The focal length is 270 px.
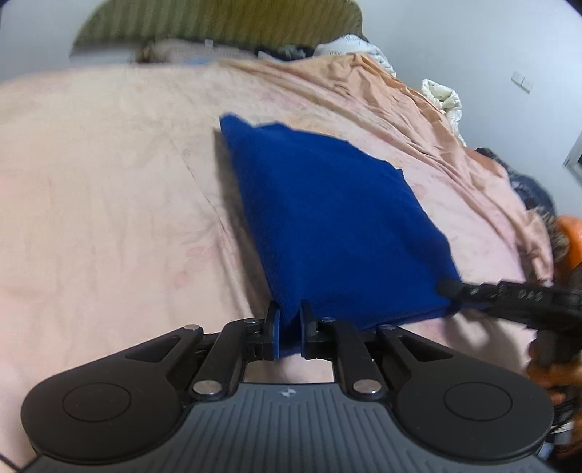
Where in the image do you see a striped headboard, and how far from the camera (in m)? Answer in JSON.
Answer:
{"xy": [218, 22], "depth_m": 1.009}

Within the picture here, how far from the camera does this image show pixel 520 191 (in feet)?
1.971

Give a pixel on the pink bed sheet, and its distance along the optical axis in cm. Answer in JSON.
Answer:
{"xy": [108, 181], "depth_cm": 20.2}

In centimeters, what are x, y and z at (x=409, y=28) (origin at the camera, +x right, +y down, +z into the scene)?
(95.6, -172.3, 150.9)

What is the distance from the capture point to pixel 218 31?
1060mm

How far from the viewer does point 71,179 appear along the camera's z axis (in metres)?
0.186

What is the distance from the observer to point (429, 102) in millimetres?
664

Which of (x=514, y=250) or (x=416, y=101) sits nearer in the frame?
(x=514, y=250)

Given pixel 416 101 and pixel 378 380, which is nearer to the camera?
pixel 378 380

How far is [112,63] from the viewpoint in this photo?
0.870 metres

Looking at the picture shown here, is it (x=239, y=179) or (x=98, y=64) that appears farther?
(x=98, y=64)

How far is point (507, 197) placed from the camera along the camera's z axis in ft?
1.602

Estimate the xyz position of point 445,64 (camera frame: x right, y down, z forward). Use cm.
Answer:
(116.4, -134.2, 146.0)

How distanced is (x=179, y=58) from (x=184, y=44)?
0.263 metres

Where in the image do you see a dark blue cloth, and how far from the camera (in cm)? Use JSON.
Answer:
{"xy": [327, 218], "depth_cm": 21.3}

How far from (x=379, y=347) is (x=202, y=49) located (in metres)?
1.228

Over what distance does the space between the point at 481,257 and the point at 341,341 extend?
0.366 meters

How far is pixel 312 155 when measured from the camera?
0.270 metres

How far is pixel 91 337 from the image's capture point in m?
0.120

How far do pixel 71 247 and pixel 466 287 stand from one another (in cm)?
31.3
